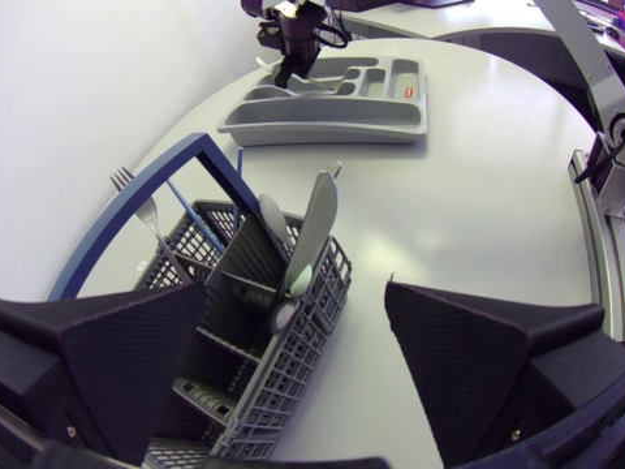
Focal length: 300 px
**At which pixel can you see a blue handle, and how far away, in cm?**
(x=130, y=214), 13.8 cm

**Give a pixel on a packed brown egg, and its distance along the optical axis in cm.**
This image doesn't seem to have a packed brown egg in it.

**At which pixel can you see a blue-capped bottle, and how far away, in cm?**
This photo doesn't show any blue-capped bottle.

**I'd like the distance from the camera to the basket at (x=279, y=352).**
17.6 cm.

